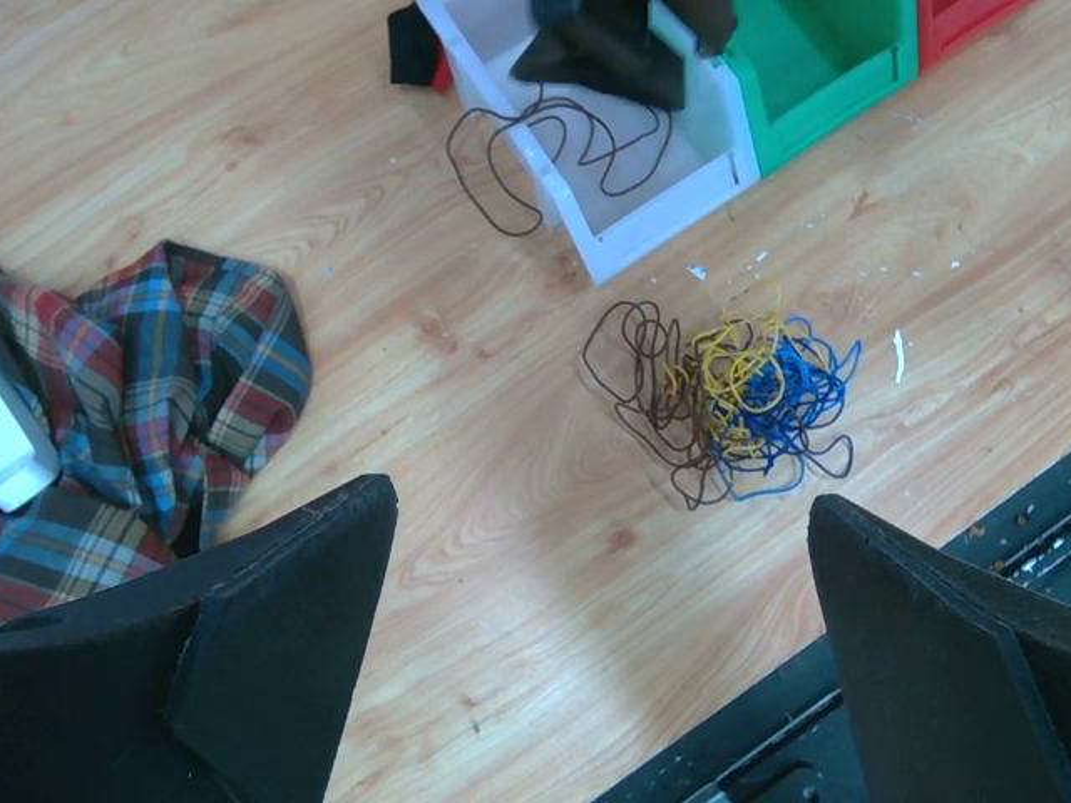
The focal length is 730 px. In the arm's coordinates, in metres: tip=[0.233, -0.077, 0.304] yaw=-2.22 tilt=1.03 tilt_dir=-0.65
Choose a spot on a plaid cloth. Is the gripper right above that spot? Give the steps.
Plaid cloth: pixel (158, 368)
Spot straight below the gripper: (600, 515)
Offset right in the image ≈ -0.242 m
Offset up in the image ≈ 0.072 m
Image right, in the arm's axes = (cos(yaw), sin(yaw)) = (cos(-2.22), sin(-2.22)) = (-0.605, -0.797)
Image up, in the arm's axes = (-sin(yaw), cos(yaw)) = (0.797, -0.605)
Move = offset right * image right + offset up * image up = -0.242 * (-0.605, -0.797) + 0.072 * (0.797, -0.605) = (0.204, 0.149) m
Target = tip + move = (0.233, -0.077) + (0.204, 0.149) = (0.437, 0.072) m
Length of the move = sqrt(0.204^2 + 0.149^2) = 0.253 m
Lined up (within 0.02 m)? 0.253 >= 0.02, so no
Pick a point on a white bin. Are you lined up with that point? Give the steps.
White bin: pixel (621, 226)
Spot straight below the gripper: (600, 515)
Offset right in the image ≈ 0.009 m
Offset up in the image ≈ 0.162 m
Image right, in the arm's axes = (cos(yaw), sin(yaw)) = (cos(-2.22), sin(-2.22)) = (-0.605, -0.797)
Image up, in the arm's axes = (-sin(yaw), cos(yaw)) = (0.797, -0.605)
Move = offset right * image right + offset up * image up = 0.009 * (-0.605, -0.797) + 0.162 * (0.797, -0.605) = (0.124, -0.105) m
Target = tip + move = (0.233, -0.077) + (0.124, -0.105) = (0.357, -0.182) m
Length of the move = sqrt(0.124^2 + (-0.105)^2) = 0.162 m
Lined up (within 0.02 m)? 0.162 >= 0.02, so no
